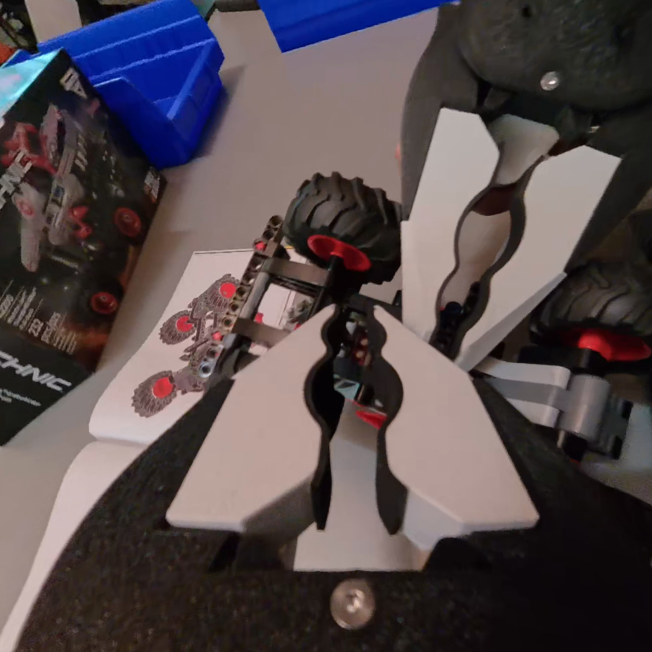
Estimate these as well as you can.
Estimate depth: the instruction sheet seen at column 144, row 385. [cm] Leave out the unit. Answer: 28.8
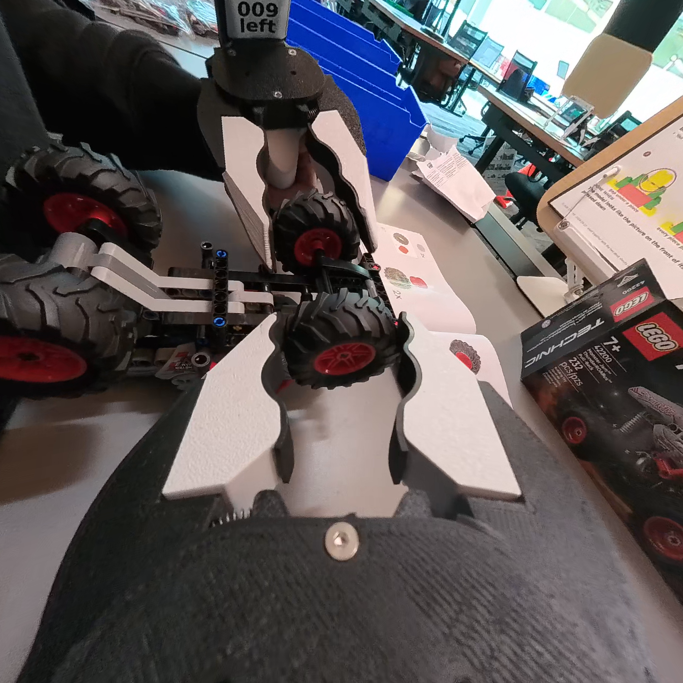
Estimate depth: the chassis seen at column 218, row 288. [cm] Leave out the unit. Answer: 14.9
